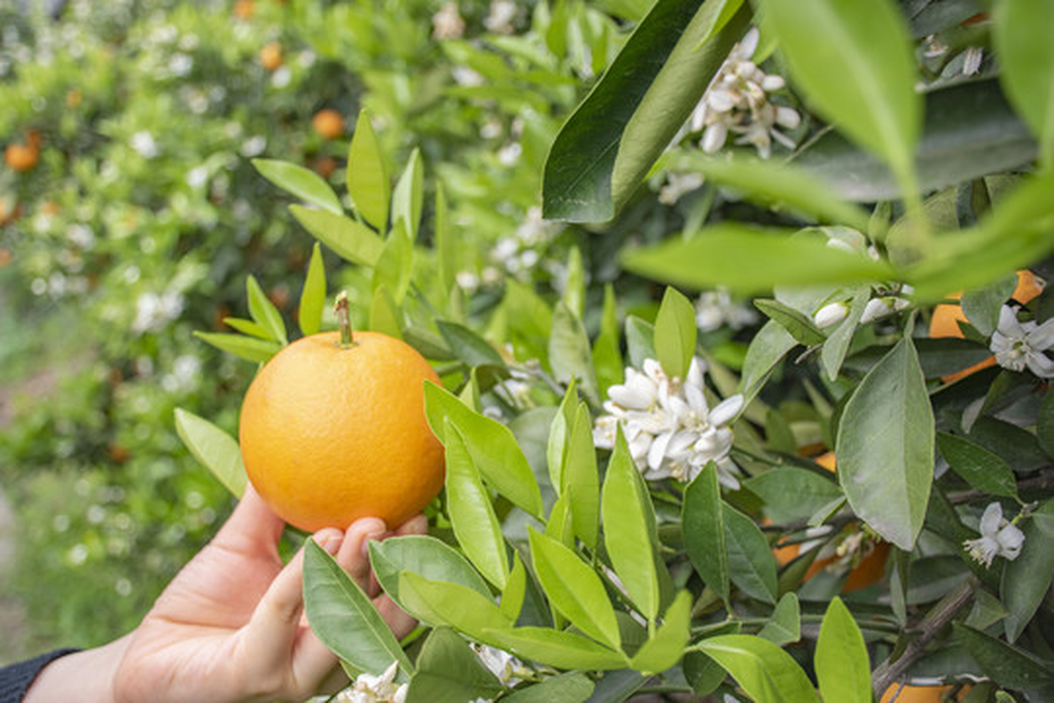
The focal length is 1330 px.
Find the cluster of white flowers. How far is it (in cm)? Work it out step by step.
Position in the image: (670, 424)
Opposite edges: (608, 397), (736, 467)
Span in the image = sqrt((736 - 608)^2 + (467 - 397)^2) = 146 px
Physical span: about 5.8 cm
Distance = focal length * physical span / span in the image = 1330 * 5.8 / 146 = 52.8 cm
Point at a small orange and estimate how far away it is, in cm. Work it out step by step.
Position in the image: (342, 432)
Opposite edges: (246, 397), (444, 467)
Span in the image = sqrt((444 - 246)^2 + (467 - 397)^2) = 210 px
Physical span: about 8.4 cm
Distance = focal length * physical span / span in the image = 1330 * 8.4 / 210 = 53.2 cm
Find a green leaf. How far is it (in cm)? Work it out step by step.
Position in the image: (752, 260)
Opposite edges: (623, 256), (887, 266)
Span in the image = sqrt((887 - 623)^2 + (266 - 256)^2) = 264 px
Physical span: about 6.0 cm
Distance = focal length * physical span / span in the image = 1330 * 6.0 / 264 = 30.2 cm
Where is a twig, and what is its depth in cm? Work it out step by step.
Position in the image: (926, 635)
Opposite edges: (875, 694), (976, 578)
Span in the image = sqrt((976 - 875)^2 + (694 - 578)^2) = 154 px
Physical span: about 5.9 cm
Distance = focal length * physical span / span in the image = 1330 * 5.9 / 154 = 51.0 cm
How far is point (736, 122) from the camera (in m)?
0.60
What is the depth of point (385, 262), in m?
0.61
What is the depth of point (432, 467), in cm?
55.2
